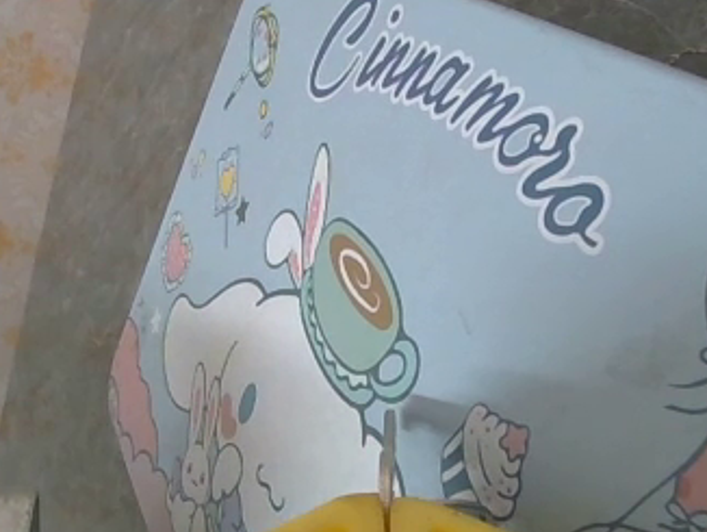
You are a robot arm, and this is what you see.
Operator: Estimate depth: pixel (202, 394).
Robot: Looks like 0.174 m.
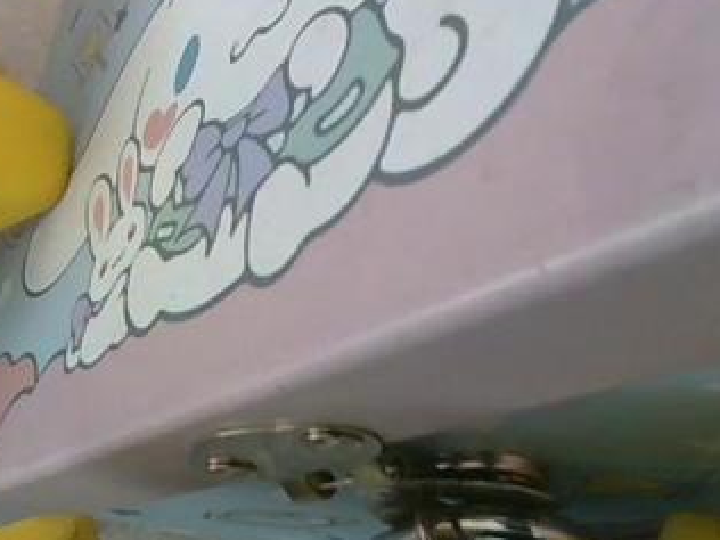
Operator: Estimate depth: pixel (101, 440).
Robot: Looks like 0.088 m.
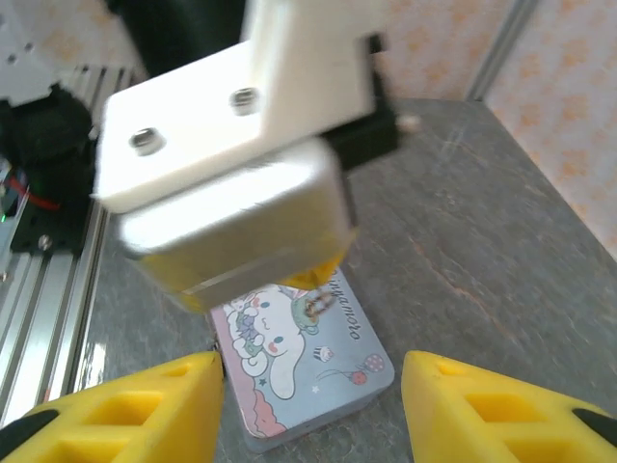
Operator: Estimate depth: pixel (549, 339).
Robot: Looks like 0.448 m.
